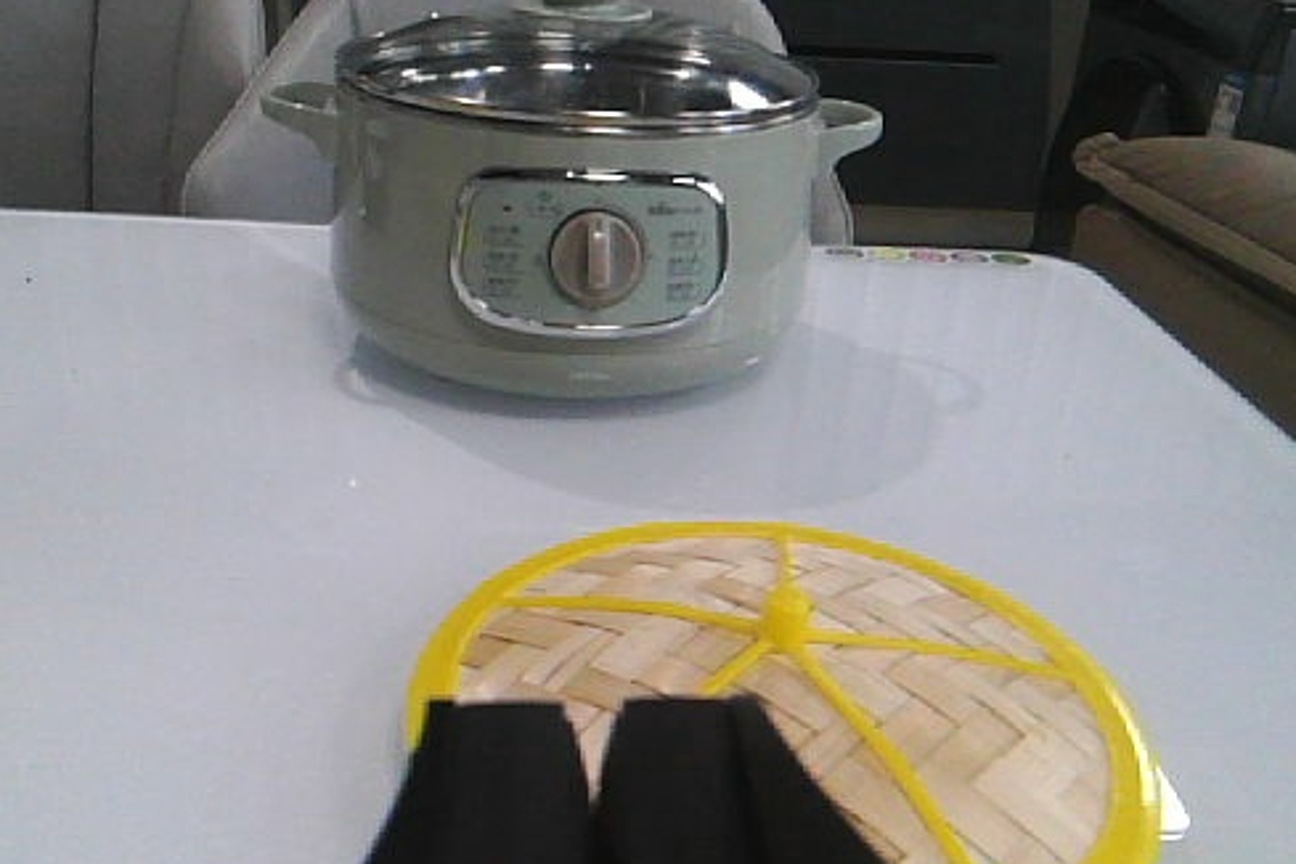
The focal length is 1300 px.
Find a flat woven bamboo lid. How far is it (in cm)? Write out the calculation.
Position in the image: (854, 687)
Opposite edges: (482, 581), (1159, 844)
Size in the image = √((1159 − 482)² + (844 − 581)²) = 726 px
Physical size ≈ 22.0 cm
Distance = focal length × physical size ÷ size in the image = 1300 × 22.0 ÷ 726 = 39.4 cm
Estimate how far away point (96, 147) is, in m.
1.479
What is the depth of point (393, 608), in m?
0.466
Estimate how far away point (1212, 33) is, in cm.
185.4
